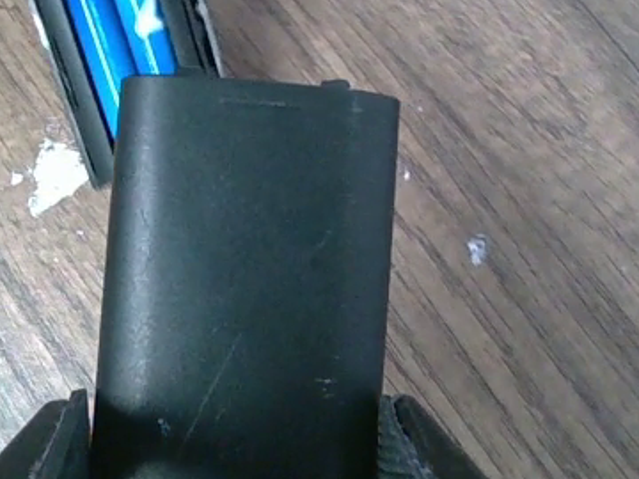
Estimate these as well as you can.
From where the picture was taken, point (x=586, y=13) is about 19.2cm away.
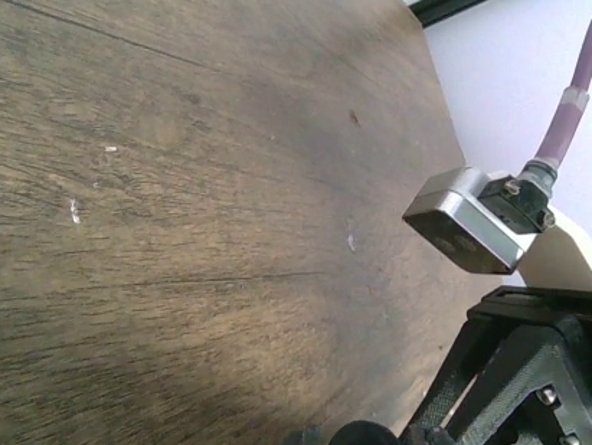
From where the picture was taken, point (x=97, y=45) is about 16.0cm away.
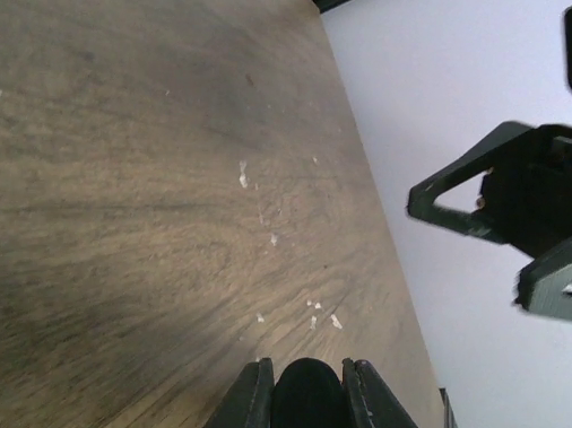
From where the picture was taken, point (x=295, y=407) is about 7.1cm away.
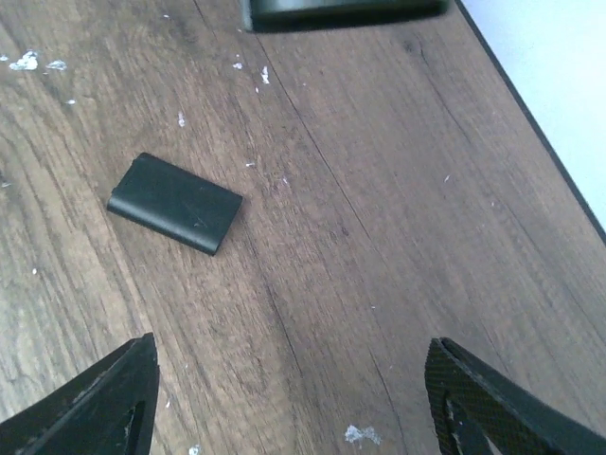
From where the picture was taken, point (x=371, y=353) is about 22.0cm away.
